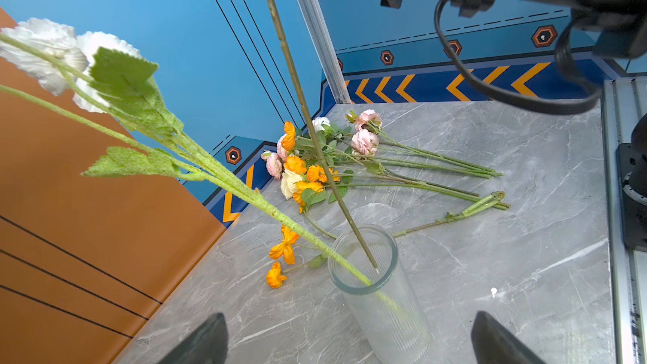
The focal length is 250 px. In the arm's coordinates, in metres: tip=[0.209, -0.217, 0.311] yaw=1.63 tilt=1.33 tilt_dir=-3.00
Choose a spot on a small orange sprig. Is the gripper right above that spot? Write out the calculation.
Small orange sprig: at (283, 248)
Spot straight below the gripper: below the image
Gap right in the image ≈ -0.209 m
Gap up in the image ≈ 0.245 m
Image right, in the arm's axes = (cos(yaw), sin(yaw)) = (cos(1.63), sin(1.63)) = (-0.059, 0.998)
Image up, in the arm's axes = (-sin(yaw), cos(yaw)) = (-0.998, -0.059)
Move = gap right · image right + gap up · image up = -0.209 · (-0.059, 0.998) + 0.245 · (-0.998, -0.059) = (-0.232, -0.223) m
New position = tip + move = (0.209, -0.217) + (-0.232, -0.223) = (-0.023, -0.440) m
Distance to move = √((-0.232)² + (-0.223)²) = 0.322 m
Lined up (within 0.02 m)? 0.322 ≥ 0.02, so no
